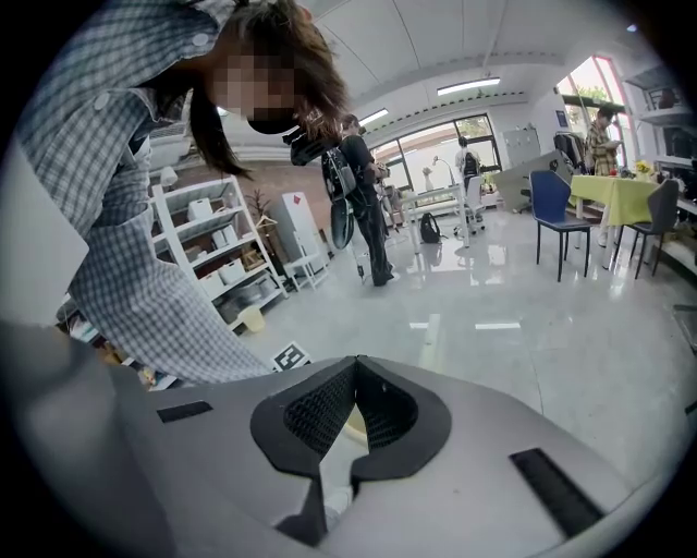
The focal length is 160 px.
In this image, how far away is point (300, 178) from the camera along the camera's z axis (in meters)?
3.531

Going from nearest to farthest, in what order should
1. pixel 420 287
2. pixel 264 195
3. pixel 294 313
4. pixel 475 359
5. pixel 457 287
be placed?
pixel 475 359, pixel 457 287, pixel 420 287, pixel 294 313, pixel 264 195

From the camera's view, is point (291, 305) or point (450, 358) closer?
point (450, 358)

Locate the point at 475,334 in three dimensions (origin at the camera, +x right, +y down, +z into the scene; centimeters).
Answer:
(71.2, 32.8, 83.1)

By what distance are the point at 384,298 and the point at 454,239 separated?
67.27 inches

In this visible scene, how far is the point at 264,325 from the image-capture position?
5.906ft

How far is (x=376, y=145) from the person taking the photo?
160.67 inches

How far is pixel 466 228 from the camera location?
6.006 feet

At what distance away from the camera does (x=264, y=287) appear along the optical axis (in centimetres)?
210.9

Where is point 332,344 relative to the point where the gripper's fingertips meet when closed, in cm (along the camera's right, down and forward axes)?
(-16.7, 44.6, 108.4)

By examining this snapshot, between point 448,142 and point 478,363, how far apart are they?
5236mm

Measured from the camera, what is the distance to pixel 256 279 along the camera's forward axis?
2.107 m

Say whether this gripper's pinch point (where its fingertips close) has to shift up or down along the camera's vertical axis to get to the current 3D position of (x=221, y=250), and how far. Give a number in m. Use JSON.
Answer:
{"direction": "up", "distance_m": 0.399}

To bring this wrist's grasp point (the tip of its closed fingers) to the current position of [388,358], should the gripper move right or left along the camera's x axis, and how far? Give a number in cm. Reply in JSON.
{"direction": "right", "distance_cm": 20.1}

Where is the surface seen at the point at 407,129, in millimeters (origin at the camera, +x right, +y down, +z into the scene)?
(1413, -4070, 3453)

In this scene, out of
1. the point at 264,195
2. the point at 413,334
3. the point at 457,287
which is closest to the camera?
the point at 413,334

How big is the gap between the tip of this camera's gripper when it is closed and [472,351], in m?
0.961

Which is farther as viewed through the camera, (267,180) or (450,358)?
(267,180)

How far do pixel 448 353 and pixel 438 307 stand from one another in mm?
428

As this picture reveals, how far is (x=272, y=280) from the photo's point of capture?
2.388 meters

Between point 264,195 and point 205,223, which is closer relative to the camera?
point 205,223

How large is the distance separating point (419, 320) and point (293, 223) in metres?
2.509

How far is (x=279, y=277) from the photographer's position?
2619 millimetres

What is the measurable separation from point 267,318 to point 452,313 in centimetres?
207.9

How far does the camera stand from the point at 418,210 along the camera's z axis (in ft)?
7.030

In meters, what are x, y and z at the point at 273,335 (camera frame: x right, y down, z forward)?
(-0.856, 0.588, 1.574)

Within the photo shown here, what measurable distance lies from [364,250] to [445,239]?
66.78 inches
